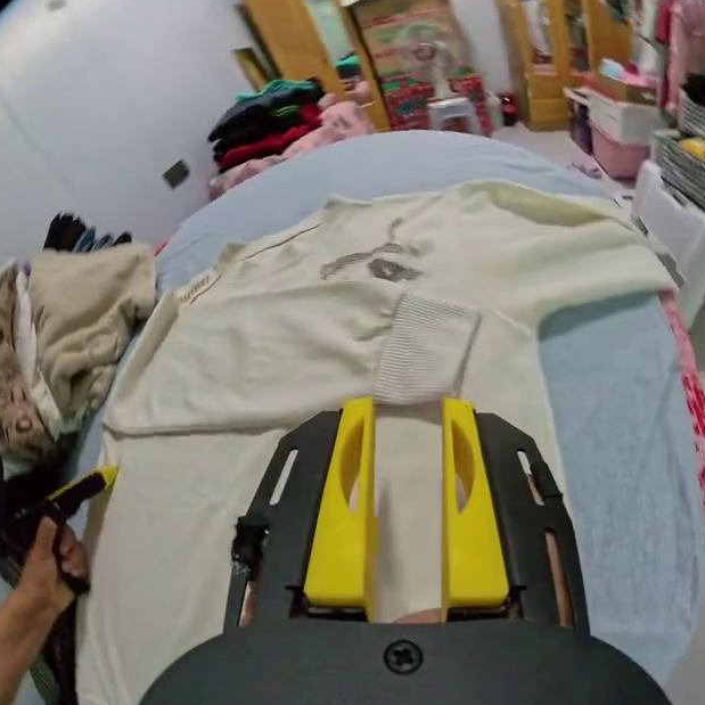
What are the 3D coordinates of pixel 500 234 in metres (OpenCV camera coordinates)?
(0.143, -0.125, 0.292)

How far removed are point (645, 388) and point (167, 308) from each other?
0.649 meters

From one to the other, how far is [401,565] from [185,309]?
50.1 cm

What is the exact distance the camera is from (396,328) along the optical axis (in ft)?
0.860

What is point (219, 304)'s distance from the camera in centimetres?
44.9

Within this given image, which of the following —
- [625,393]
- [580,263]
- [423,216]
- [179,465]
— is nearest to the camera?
[625,393]

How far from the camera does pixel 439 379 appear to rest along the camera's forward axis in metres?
0.213

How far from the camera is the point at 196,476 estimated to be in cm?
28.2

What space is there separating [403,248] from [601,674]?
35.8 cm

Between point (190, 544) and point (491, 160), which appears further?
point (491, 160)

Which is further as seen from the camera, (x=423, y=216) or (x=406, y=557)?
(x=423, y=216)

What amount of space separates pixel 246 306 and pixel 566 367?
0.363 m

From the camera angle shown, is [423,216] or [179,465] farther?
[423,216]

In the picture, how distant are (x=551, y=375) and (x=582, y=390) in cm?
2.4

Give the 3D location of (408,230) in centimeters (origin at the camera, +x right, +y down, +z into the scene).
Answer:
(6.0, -14.3, 35.9)

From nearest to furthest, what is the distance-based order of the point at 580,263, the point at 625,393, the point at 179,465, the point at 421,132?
the point at 625,393, the point at 580,263, the point at 179,465, the point at 421,132

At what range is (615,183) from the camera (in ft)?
4.731

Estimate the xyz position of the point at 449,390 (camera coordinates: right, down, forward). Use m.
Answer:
(0.065, 0.024, 0.206)

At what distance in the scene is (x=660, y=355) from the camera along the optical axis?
16.0 centimetres

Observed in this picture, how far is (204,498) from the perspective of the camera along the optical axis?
0.262m

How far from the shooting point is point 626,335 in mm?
181

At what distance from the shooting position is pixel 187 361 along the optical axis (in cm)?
40.1

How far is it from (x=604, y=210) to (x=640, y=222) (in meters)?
1.205
